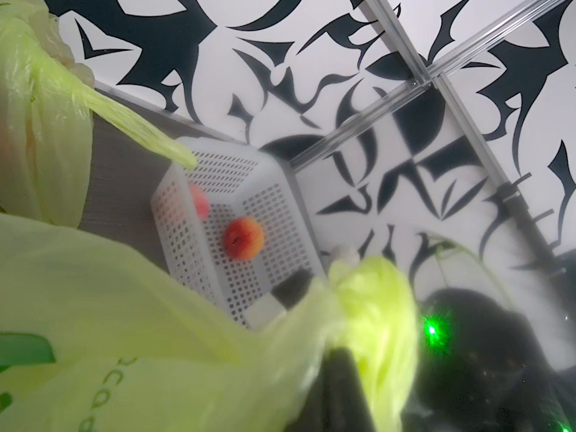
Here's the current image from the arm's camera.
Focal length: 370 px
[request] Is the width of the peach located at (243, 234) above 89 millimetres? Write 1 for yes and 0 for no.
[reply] 0
